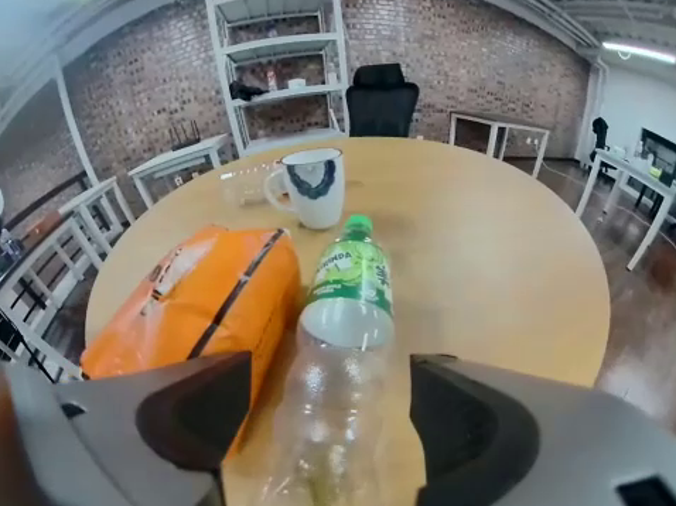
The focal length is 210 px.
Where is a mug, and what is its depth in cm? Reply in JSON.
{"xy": [310, 174], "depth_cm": 23.0}
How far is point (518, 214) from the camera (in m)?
0.266
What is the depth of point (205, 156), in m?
1.515
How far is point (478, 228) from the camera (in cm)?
24.9
